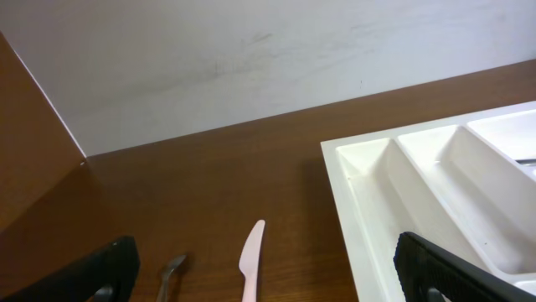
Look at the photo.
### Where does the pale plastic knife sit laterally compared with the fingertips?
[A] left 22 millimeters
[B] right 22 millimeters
A

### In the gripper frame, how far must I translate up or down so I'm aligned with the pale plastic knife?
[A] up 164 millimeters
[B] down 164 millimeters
B

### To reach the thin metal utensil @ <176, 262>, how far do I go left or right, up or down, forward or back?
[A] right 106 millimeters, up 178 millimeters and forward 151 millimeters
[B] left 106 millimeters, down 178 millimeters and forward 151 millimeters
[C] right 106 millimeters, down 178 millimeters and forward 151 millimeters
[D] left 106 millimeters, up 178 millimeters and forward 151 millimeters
B

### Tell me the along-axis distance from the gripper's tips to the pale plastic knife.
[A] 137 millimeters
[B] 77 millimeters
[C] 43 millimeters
A

